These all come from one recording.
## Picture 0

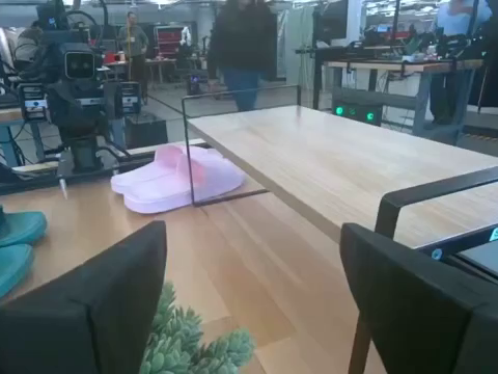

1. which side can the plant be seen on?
Left
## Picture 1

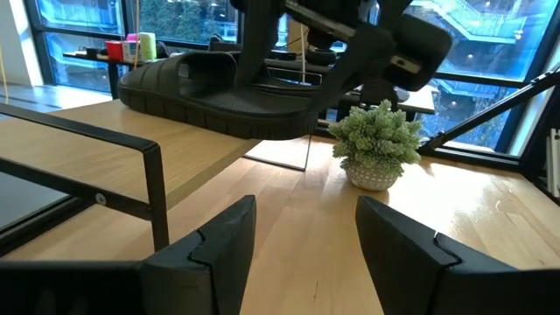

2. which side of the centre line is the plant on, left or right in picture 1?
Right
